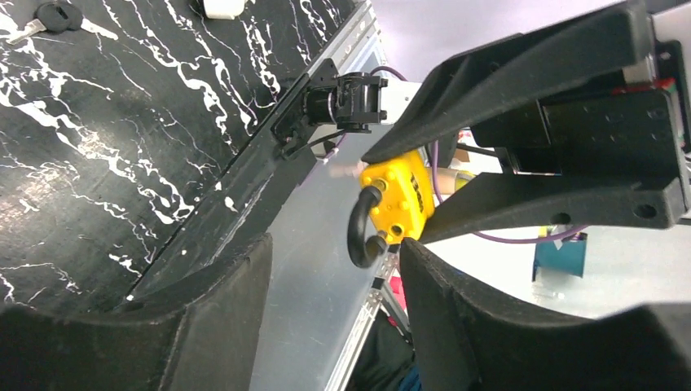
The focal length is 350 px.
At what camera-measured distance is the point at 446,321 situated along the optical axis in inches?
3.18

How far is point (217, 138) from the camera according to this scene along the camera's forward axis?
18.52 inches

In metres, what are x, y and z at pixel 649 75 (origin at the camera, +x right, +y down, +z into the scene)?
(0.124, -0.049, 0.139)

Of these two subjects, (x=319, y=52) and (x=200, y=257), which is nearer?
(x=200, y=257)

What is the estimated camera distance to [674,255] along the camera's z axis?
2319mm

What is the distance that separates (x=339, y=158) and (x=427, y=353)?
2.034 feet

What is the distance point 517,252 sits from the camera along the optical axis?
7.782 feet

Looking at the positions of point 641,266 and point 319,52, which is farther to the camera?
point 641,266

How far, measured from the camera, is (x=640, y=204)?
0.502 feet

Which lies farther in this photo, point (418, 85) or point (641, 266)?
point (641, 266)

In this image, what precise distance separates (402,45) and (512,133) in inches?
25.59

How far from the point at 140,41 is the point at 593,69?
415 mm

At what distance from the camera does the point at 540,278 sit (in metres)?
2.46

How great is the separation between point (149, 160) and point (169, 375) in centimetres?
39.3

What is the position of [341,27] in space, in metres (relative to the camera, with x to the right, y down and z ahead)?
(0.004, -0.327, 0.668)

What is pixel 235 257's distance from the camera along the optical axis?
0.11m

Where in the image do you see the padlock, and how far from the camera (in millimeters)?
[399,199], 177 millimeters

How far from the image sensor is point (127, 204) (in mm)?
384
